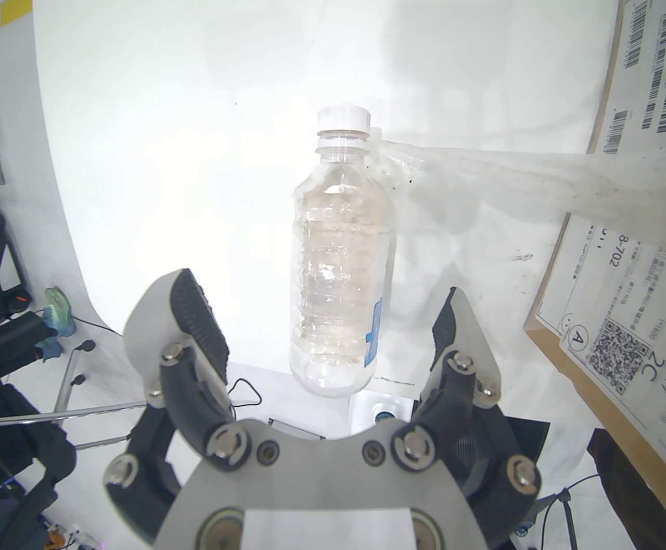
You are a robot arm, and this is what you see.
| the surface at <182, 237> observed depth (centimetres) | 22.7 |
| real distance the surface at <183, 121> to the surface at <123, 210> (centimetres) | 11.0 |
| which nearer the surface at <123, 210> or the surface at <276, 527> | surface at <276, 527> |
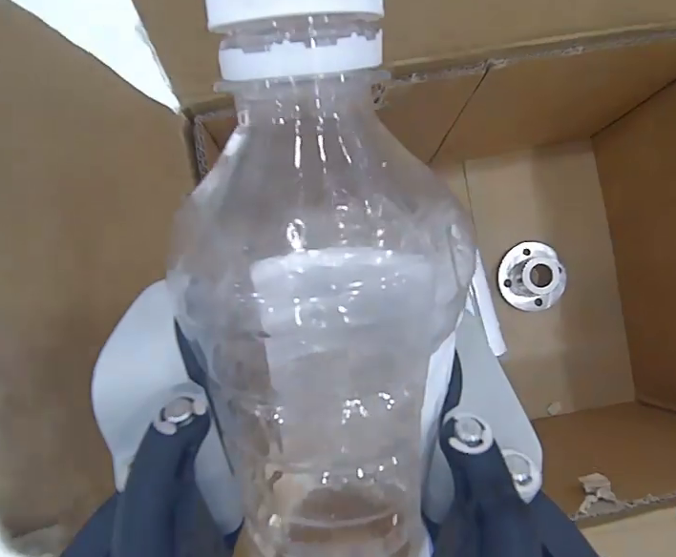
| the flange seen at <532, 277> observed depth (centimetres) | 37.7 |
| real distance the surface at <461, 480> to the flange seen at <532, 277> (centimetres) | 32.6 |
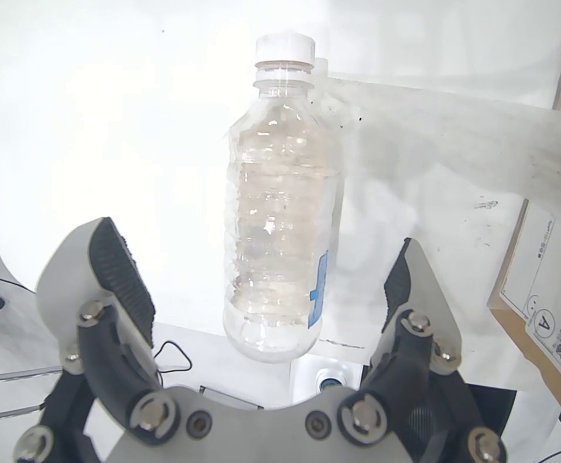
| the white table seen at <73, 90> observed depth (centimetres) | 19.1 |
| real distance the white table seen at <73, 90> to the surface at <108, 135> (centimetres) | 4.1 |
